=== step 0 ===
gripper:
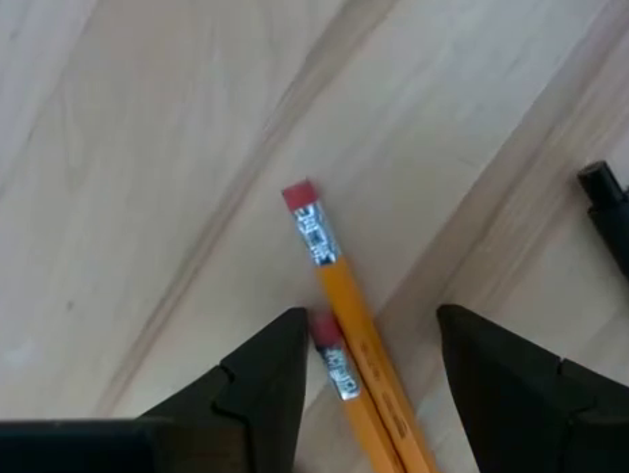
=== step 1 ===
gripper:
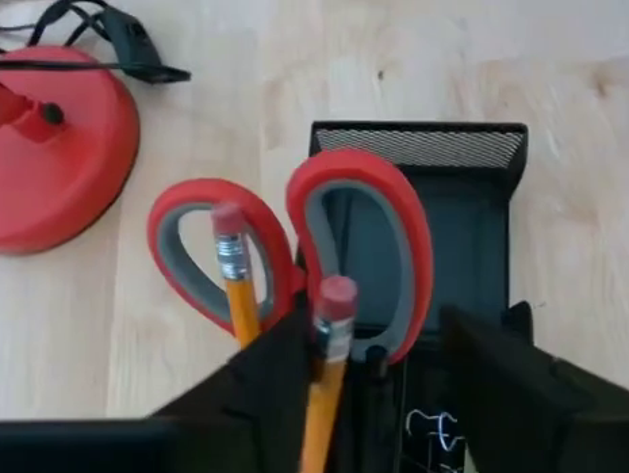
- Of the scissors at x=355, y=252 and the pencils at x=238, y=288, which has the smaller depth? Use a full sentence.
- Between the scissors at x=355, y=252 and the pencils at x=238, y=288, the one closer to the camera is the pencils.
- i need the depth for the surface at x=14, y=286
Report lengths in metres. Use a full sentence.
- The depth at the surface at x=14, y=286 is 0.282 m.
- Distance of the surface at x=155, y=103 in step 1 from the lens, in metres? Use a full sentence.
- From the lens, the surface at x=155, y=103 in step 1 is about 0.305 m away.
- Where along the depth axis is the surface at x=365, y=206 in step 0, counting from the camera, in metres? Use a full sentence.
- The camera sees the surface at x=365, y=206 in step 0 at a depth of 0.103 m.
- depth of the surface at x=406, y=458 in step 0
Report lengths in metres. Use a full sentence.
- The depth at the surface at x=406, y=458 in step 0 is 0.108 m.
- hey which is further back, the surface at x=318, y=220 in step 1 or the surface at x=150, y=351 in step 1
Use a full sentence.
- In terms of distance to the camera, between the surface at x=318, y=220 in step 1 and the surface at x=150, y=351 in step 1 the larger belongs to the surface at x=150, y=351 in step 1.
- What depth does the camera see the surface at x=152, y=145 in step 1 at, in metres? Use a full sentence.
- By my estimate, the surface at x=152, y=145 in step 1 is 0.295 m from the camera.
